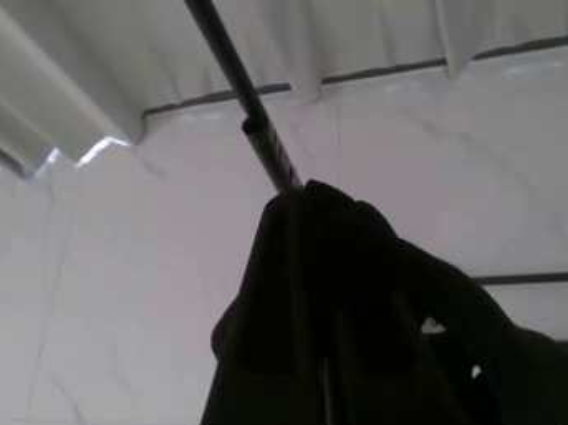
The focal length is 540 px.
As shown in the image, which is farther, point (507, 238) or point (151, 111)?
point (151, 111)

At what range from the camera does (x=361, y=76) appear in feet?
4.98

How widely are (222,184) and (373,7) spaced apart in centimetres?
59.7

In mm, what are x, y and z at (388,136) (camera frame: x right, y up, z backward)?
(270, 197, -1419)

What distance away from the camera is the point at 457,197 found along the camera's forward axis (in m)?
1.29

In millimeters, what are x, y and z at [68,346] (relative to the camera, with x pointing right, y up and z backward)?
(-562, -351, -1375)

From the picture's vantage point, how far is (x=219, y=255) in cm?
138.7

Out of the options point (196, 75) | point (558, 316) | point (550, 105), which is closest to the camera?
point (558, 316)

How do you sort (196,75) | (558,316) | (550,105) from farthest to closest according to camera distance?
(196,75)
(550,105)
(558,316)

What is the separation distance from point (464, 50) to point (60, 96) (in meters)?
1.09

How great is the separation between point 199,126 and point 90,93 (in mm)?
323

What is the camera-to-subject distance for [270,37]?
4.419ft

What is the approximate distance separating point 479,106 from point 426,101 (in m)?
0.13

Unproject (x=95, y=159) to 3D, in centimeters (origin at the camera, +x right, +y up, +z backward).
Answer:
(-58.3, 16.3, -164.1)

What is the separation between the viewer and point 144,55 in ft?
4.88

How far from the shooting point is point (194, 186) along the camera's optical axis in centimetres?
150.4

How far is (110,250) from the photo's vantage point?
1.48 metres

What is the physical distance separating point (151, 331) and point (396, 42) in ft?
3.22

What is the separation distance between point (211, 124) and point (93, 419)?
2.817 ft

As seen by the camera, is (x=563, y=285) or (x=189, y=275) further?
(x=189, y=275)

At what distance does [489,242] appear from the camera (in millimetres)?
1226

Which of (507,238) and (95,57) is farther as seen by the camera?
(95,57)

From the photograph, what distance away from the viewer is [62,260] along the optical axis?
1504mm
